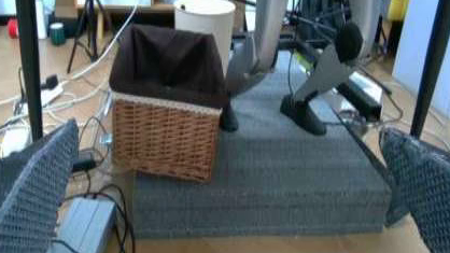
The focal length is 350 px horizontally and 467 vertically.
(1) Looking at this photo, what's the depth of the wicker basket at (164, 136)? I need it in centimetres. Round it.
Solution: 98 centimetres
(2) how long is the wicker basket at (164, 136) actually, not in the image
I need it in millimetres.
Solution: 293 millimetres
